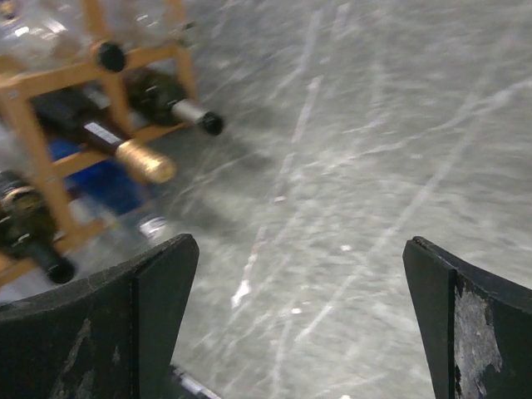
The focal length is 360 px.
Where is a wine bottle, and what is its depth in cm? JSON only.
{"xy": [159, 100], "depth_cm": 46.8}
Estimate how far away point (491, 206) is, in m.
0.36
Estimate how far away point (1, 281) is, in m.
0.44
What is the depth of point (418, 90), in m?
0.43
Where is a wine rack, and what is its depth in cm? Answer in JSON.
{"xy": [2, 85], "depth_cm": 36.4}
